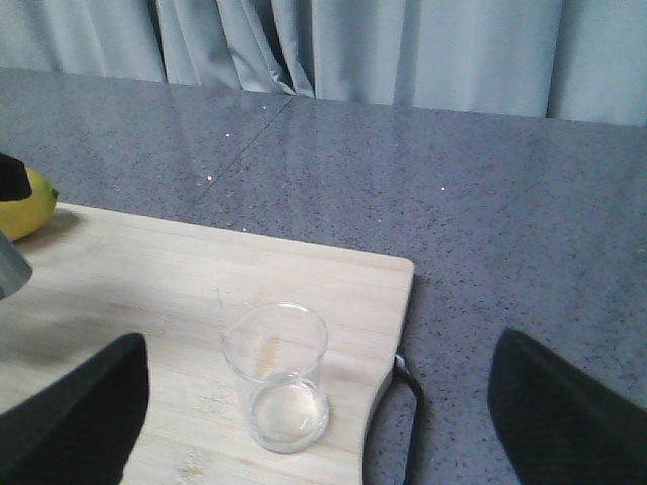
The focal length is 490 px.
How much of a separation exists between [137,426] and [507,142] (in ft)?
1.72

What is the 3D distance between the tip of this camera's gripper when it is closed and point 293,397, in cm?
16.7

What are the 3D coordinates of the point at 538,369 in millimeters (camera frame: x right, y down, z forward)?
(40, 26, 94)

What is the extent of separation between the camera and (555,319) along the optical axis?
0.34m

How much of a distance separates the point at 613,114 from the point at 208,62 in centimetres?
51.4

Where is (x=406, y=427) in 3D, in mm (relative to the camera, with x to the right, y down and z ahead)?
(44, 108, 275)

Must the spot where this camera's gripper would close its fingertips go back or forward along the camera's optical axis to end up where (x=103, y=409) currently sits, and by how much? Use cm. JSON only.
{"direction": "back", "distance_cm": 2.7}

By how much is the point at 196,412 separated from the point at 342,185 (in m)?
0.28

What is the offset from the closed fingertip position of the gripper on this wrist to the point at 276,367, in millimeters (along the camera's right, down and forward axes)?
(-30, 47, 172)

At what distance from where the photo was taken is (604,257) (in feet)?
1.28

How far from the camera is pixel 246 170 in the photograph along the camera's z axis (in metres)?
0.52

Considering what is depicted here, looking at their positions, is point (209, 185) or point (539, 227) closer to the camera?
point (539, 227)

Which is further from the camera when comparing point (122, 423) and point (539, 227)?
point (539, 227)

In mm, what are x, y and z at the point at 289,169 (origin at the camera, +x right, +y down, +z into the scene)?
(-40, -66, 516)

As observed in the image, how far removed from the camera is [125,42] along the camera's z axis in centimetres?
71.4

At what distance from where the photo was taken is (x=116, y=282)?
1.160 feet

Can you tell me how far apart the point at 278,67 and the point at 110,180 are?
0.27m

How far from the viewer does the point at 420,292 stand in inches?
14.25

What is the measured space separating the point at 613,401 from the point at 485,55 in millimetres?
562

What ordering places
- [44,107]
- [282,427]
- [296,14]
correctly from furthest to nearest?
[44,107] > [296,14] > [282,427]

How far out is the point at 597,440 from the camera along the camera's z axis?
0.07 metres

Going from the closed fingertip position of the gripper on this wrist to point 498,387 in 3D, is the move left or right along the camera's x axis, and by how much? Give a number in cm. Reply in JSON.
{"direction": "right", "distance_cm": 3.8}

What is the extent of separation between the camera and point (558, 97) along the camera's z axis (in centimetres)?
59.4

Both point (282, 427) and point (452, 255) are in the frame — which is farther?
point (452, 255)

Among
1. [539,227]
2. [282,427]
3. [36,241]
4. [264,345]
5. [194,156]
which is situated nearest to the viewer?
[282,427]

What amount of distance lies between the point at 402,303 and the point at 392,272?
0.106ft

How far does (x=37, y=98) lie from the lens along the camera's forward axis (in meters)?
0.69
